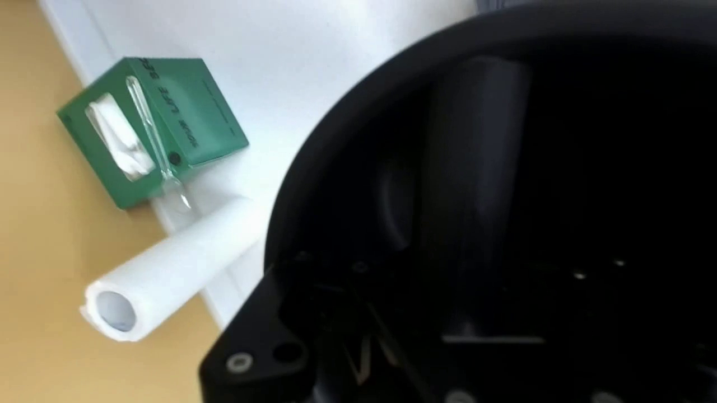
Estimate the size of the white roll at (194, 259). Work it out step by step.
True size ≈ 22.7 cm
Endpoints: (94, 326), (262, 214)
Size in the image = √((262 - 94)² + (326 - 214)²) = 202 px
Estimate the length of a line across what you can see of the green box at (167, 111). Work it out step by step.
True size ≈ 15.9 cm
Endpoints: (86, 157), (216, 84)
Size in the image = √((216 - 86)² + (157 - 84)²) = 149 px
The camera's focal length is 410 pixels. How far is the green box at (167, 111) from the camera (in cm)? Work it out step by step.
Distance from the camera = focal length · true size / size in the image = 410 · 15.9 / 149 = 43.8 cm
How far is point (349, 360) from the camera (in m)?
0.12
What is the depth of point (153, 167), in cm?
41.4
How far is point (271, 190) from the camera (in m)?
0.53
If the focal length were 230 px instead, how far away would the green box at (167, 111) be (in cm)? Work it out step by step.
Distance from the camera = focal length · true size / size in the image = 230 · 15.9 / 149 = 24.5 cm
